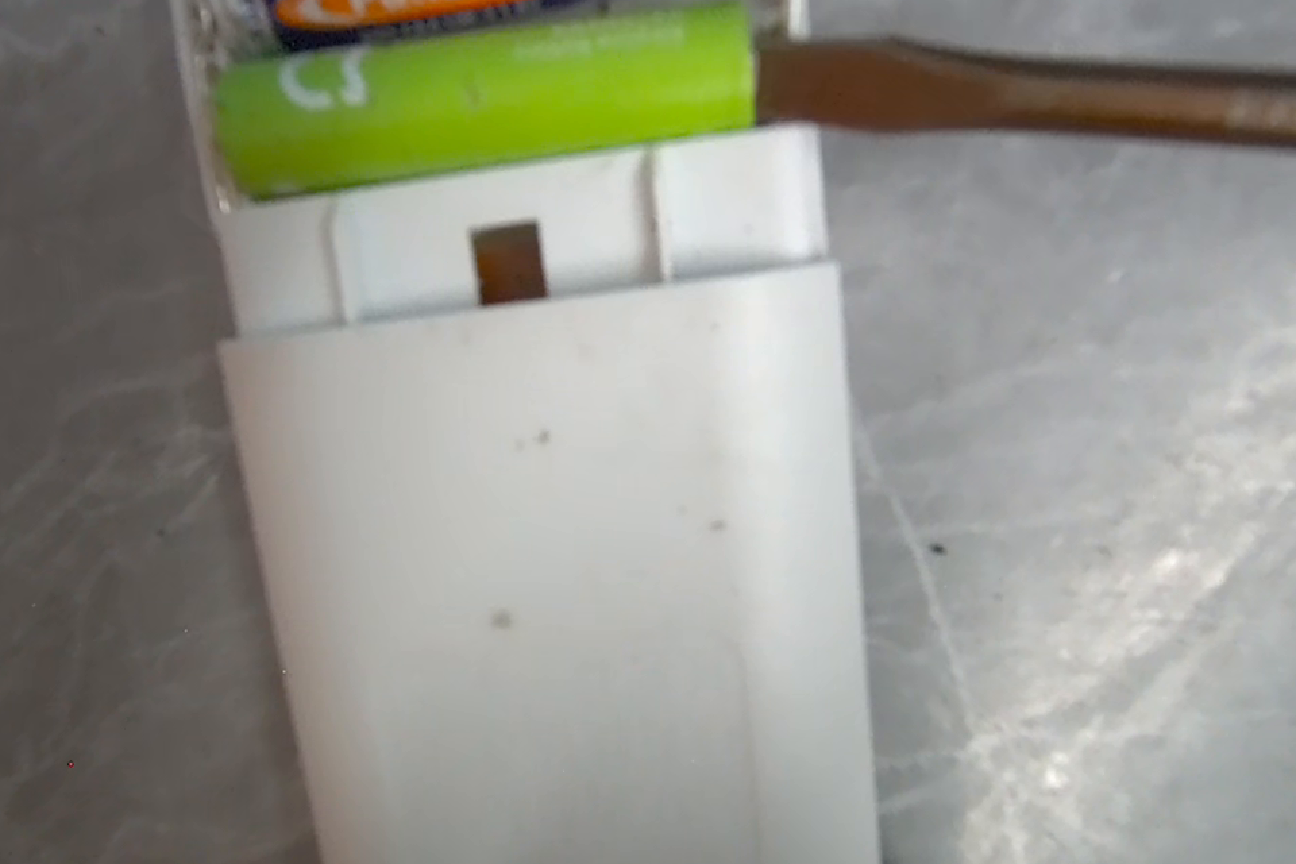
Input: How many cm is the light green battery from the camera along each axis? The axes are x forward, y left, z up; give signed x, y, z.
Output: 7.2, 2.3, 2.5
